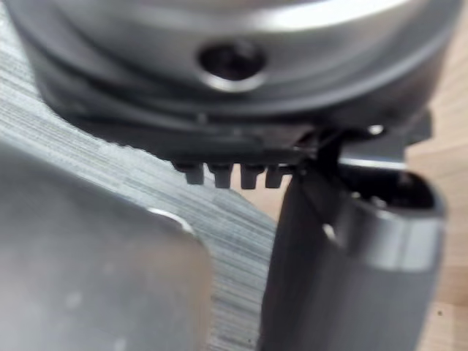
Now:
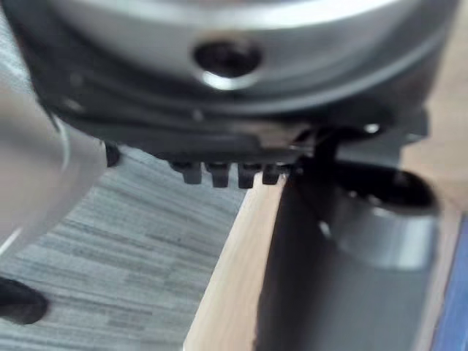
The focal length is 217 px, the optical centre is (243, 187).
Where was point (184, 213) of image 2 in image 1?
[237, 314]
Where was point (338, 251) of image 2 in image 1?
on the gripper
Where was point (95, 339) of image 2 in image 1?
out of view
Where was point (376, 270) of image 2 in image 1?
moved
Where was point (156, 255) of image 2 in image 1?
out of view
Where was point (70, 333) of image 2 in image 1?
out of view
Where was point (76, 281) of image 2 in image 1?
out of view
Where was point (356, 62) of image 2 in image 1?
moved
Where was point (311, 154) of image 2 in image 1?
on the gripper
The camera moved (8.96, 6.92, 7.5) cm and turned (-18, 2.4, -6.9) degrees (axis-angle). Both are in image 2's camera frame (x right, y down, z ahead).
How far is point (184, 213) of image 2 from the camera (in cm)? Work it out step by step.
Same point in image 1: (237, 314)
Lens distortion: small
Without the rotation = (237, 314) rotated by (18, -2.4, 6.9) degrees = (219, 233)
Parallax in x = 219 - 184 = 35 px
Pixels from centre = 219 - 243 = -24 px
Depth = (focal length * move right - pixels from centre * move ahead) / parallax = (217 * 8.96 - (-24) * 7.5) / 35 = (1944.32 - (-180)) / 35 = 2124.32 / 35 = 60.7 cm
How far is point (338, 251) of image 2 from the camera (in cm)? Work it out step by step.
Same point in image 1: it moves with the camera, so can't triangulate
Estimated depth ~ 4.6 cm
